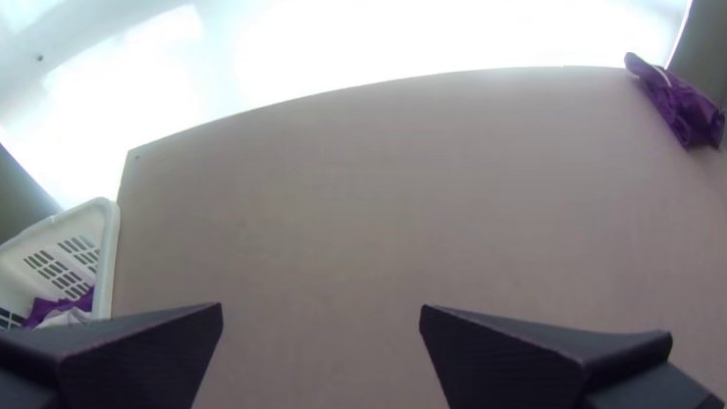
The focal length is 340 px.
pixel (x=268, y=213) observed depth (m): 0.351
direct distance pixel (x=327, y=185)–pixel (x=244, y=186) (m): 0.097
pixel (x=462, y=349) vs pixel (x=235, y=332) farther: pixel (x=235, y=332)
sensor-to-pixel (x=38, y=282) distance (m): 0.395
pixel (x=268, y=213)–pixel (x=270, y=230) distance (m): 0.021
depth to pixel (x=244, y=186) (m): 0.374
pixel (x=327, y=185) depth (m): 0.371
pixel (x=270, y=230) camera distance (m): 0.340
